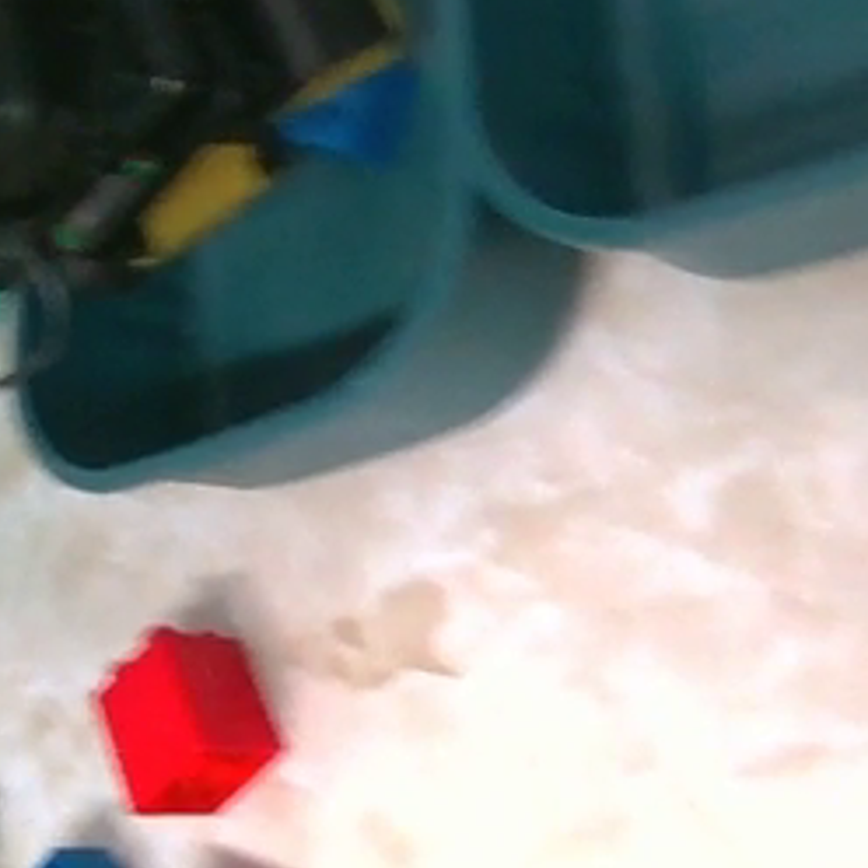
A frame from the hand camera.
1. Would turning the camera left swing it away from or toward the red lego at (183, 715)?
toward
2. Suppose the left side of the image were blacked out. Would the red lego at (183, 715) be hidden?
yes
